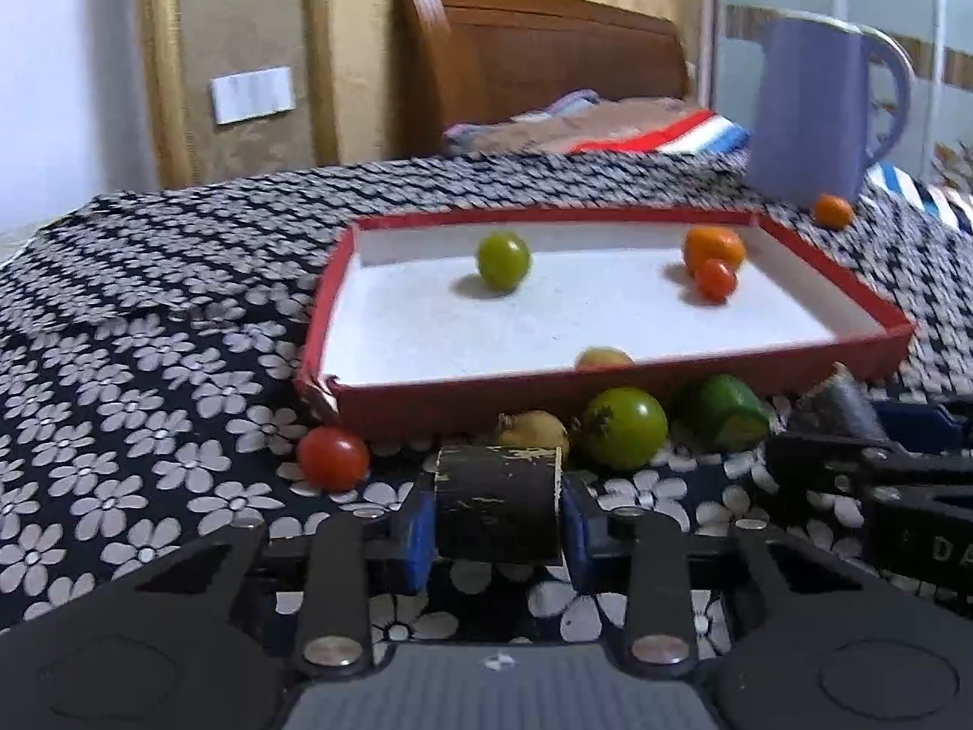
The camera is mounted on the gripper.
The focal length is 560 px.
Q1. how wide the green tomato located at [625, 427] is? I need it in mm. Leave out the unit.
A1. 35

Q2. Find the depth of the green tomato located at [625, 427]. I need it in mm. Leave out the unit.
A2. 208

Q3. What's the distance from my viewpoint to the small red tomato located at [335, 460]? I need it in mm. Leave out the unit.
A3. 203

